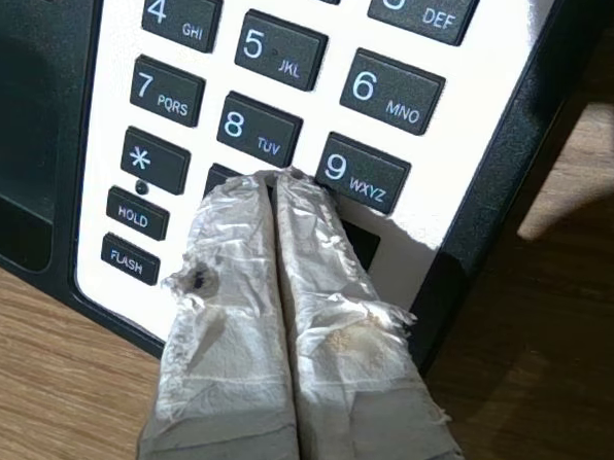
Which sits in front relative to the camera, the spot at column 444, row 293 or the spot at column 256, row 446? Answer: Should be the spot at column 256, row 446.
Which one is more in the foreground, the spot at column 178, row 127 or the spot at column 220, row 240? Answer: The spot at column 220, row 240 sits closer.
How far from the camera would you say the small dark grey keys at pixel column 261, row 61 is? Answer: Maybe 11.3 centimeters.
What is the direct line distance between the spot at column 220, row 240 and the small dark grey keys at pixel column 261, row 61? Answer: Around 3.2 centimeters, point to point.
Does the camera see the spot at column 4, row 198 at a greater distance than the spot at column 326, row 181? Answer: yes
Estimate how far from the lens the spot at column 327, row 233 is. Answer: Around 10.6 centimeters.
